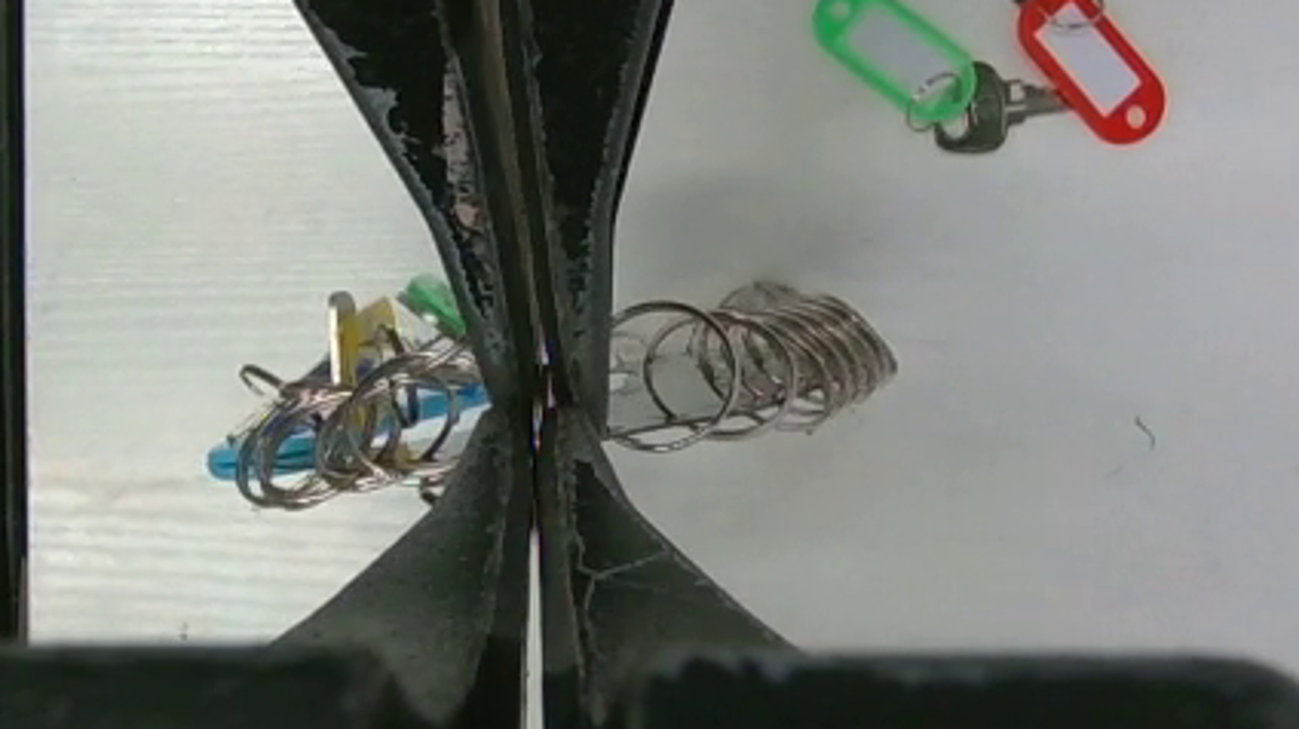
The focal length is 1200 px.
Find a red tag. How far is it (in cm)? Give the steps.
Position in the image: (1067, 32)
Opposite edges: (1061, 90), (1125, 38)
Size in the image = sqrt((1125 - 1061)^2 + (90 - 38)^2) = 82 px
Real size ≈ 2.3 cm
Distance = focal length * real size / size in the image = 1200 * 2.3 / 82 = 33.7 cm
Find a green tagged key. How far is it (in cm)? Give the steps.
Position in the image: (871, 32)
Opposite edges: (868, 83), (923, 17)
Size in the image = sqrt((923 - 868)^2 + (83 - 17)^2) = 86 px
Real size ≈ 2.3 cm
Distance = focal length * real size / size in the image = 1200 * 2.3 / 86 = 32.1 cm
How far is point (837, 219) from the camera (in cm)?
32.3
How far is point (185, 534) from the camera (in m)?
0.33
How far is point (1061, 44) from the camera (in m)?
0.32
